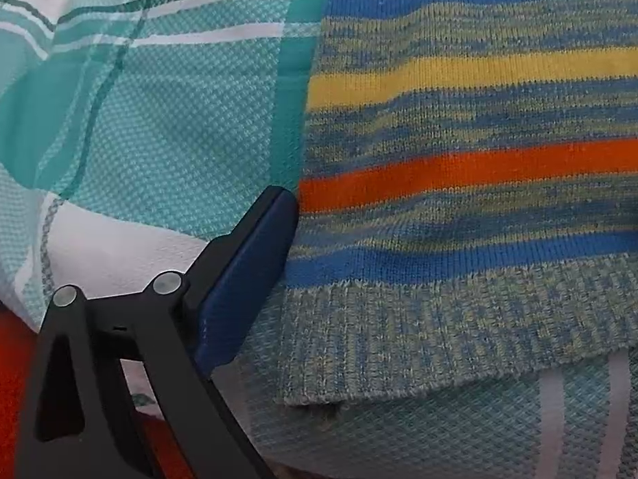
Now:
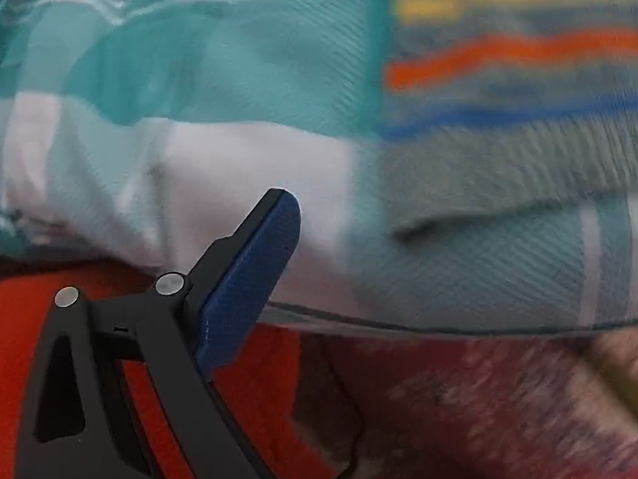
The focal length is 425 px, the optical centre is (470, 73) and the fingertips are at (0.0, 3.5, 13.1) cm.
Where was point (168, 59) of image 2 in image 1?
[68, 116]
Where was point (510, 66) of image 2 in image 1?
[454, 174]
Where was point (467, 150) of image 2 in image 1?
[381, 303]
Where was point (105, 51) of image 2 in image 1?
[24, 93]
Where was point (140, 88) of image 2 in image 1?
[42, 148]
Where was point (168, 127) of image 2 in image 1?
[57, 207]
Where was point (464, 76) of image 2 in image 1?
[391, 196]
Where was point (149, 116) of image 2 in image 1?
[44, 187]
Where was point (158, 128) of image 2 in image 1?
[49, 206]
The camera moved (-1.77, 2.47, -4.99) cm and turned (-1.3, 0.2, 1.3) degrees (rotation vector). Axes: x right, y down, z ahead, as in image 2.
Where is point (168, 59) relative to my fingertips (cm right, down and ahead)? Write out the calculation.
Match in image 1: (68, 116)
Lens distortion: too large to triangulate
Estimated depth ≈ 16.2 cm
Right of the camera ≈ -14.1 cm
Down from the camera ≈ -0.7 cm
From the fingertips = (right, down, depth) − fingertips = (-14.1, -0.7, 16.2) − (0.0, 3.5, 13.1) = (-14.1, -4.2, 3.1) cm
Between the fingers? no
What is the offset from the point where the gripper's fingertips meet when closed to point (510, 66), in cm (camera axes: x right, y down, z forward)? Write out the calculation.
Match in image 1: (454, 174)
Lens distortion: small
Without the rotation = (454, 174) rotated by (1.3, -0.2, -1.3) degrees = (455, 164)
Disparity in y = 164 − 66 = 98 px
Pixels from centre = 164 − 73 = 91 px
Depth = (focal length × move down − pixels from centre × move ahead) ÷ disparity = (425 × 2.47 − 91 × (-4.99)) ÷ 98 = (1049.75 − (-454.09)) ÷ 98 = 1503.84 ÷ 98 = 15.3 cm
Right of the camera = (x − centre x) × depth ÷ focal length = (510 − 470) × 15.3 ÷ 425 = 1.4 cm
Down from the camera = (y − centre y) × depth ÷ focal length = (66 − 73) × 15.3 ÷ 425 = -0.3 cm
From the fingertips = (right, down, depth) − fingertips = (1.4, -0.3, 15.3) − (0.0, 3.5, 13.1) = (1.4, -3.8, 2.2) cm
Between the fingers? no
